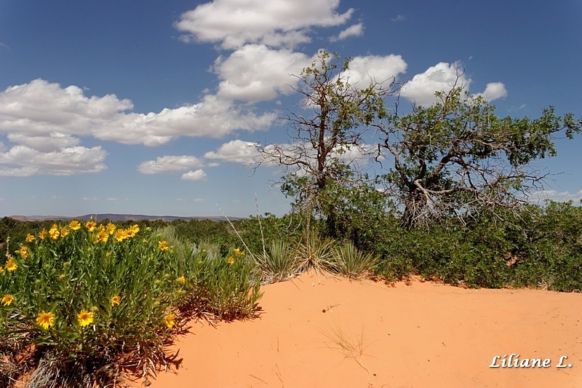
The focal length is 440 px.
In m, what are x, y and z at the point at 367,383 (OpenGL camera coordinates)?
(0.78, -1.96, -4.52)

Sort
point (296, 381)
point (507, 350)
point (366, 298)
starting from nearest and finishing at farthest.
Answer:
point (296, 381), point (507, 350), point (366, 298)

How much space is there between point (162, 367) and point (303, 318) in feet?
6.20

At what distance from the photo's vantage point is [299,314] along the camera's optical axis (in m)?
5.79

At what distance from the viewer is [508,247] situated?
8.78 metres

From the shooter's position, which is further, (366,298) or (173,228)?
(173,228)

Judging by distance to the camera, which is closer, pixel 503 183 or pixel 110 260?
pixel 110 260

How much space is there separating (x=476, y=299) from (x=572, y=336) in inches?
60.9

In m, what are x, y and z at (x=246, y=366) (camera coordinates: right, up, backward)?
(-0.47, -1.83, -4.66)

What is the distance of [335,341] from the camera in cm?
516

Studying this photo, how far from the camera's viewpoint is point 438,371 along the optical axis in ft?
15.9

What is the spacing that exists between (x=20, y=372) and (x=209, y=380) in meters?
1.88

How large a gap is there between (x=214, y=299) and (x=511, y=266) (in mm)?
6348

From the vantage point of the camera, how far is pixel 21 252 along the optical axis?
436cm

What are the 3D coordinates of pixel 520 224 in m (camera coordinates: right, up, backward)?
(5.05, -0.67, -9.67)

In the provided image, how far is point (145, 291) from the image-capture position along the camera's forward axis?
14.5 ft

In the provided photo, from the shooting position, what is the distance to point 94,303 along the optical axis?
159 inches

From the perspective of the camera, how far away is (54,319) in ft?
12.5

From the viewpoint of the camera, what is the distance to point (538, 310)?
654cm

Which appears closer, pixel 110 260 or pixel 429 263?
pixel 110 260

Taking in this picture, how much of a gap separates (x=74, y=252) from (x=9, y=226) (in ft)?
40.4

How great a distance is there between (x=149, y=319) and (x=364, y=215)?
570 centimetres

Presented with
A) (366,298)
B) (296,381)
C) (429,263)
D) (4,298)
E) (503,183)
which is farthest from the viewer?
(503,183)
